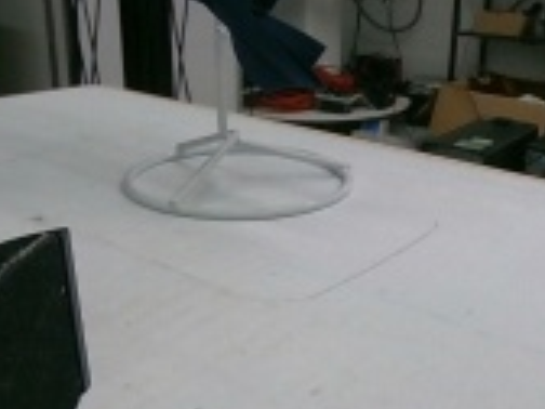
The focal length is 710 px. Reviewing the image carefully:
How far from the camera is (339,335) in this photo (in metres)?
0.267

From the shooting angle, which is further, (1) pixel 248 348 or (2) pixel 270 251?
(2) pixel 270 251

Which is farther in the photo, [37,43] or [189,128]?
[37,43]

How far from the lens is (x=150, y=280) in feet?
1.026

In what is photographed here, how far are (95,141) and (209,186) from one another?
0.140 m

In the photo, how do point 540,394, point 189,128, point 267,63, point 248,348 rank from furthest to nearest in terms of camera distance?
point 189,128 → point 267,63 → point 248,348 → point 540,394

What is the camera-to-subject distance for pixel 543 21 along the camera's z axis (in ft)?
9.605

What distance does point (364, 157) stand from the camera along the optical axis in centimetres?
49.9

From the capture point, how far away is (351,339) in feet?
0.870

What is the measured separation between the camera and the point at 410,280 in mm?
311

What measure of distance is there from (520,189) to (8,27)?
2.249 meters

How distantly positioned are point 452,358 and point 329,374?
0.154ft

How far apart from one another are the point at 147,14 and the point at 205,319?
1.433 m

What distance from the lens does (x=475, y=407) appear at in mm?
223

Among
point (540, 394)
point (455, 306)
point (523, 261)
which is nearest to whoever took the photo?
point (540, 394)

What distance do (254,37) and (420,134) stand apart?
9.325 ft

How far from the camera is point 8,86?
96.62 inches

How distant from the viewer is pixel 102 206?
0.402 metres

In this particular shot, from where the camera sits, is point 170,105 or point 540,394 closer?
point 540,394

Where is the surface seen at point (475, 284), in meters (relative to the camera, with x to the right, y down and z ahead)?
(0.091, 0.036, 0.308)

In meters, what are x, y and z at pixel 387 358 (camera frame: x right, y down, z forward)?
(0.042, 0.056, 0.252)

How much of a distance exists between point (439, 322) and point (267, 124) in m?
0.340

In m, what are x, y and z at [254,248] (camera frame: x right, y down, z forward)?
(-0.008, 0.022, 0.346)
